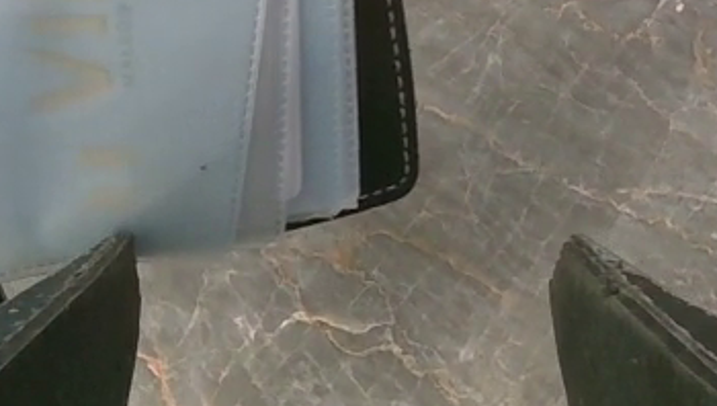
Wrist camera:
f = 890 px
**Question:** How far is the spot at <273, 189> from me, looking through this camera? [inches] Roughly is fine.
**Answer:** 6 in

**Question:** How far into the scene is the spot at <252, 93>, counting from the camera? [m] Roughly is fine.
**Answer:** 0.14 m

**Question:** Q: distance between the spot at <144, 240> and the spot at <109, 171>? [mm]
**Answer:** 15 mm

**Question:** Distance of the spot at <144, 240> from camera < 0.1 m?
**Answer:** nope

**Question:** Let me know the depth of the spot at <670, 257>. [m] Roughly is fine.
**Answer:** 0.30 m

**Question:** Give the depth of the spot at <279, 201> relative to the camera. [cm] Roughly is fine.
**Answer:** 15 cm

